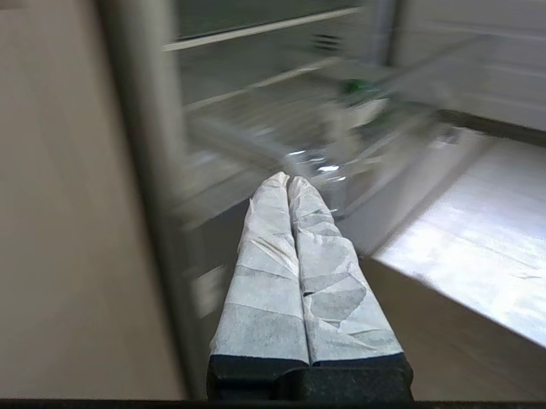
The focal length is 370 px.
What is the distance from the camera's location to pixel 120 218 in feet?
1.794

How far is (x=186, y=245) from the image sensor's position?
60.7 cm

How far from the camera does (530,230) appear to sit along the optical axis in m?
1.725

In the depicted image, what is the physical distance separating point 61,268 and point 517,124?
804 mm

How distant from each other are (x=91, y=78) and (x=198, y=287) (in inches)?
14.94

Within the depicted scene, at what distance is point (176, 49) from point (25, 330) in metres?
0.453

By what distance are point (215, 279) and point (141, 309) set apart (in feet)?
0.548

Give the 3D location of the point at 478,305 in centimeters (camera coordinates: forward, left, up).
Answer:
(141.9, -76.6, -38.2)

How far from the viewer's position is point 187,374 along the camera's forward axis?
888mm

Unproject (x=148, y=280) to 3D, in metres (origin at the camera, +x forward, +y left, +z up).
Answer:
(0.651, 0.225, -0.137)

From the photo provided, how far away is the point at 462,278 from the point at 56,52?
5.165ft

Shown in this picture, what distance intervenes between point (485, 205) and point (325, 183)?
5.628ft

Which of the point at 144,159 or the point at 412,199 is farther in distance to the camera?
the point at 412,199

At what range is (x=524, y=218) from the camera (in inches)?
69.90

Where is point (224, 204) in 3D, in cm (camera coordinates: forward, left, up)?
(57.0, 7.6, -0.2)

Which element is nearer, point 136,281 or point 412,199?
point 136,281

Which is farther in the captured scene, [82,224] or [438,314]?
[438,314]

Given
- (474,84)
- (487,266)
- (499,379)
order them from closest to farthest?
(474,84) → (499,379) → (487,266)

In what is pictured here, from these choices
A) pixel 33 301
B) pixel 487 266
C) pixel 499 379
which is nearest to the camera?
pixel 33 301

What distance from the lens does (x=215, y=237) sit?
22.69 inches

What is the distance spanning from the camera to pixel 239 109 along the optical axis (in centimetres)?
60.4

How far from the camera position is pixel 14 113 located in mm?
383

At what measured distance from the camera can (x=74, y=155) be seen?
1.485 feet
